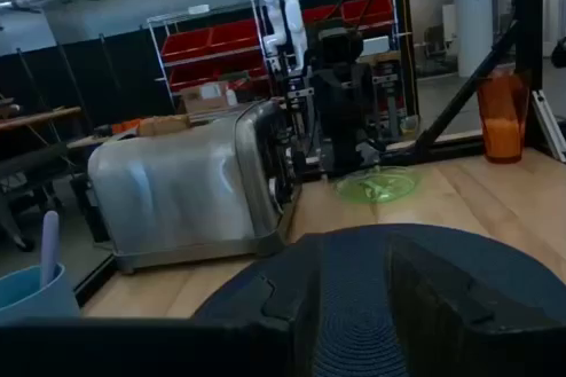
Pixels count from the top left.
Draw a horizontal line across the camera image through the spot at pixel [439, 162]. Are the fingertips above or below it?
In the camera image, the fingertips are below the spot at pixel [439, 162].
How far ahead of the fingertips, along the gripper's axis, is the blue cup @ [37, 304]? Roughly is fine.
16 centimeters ahead.
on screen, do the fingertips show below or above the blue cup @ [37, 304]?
In the camera image, the fingertips are above the blue cup @ [37, 304].
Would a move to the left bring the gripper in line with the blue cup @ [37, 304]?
Yep
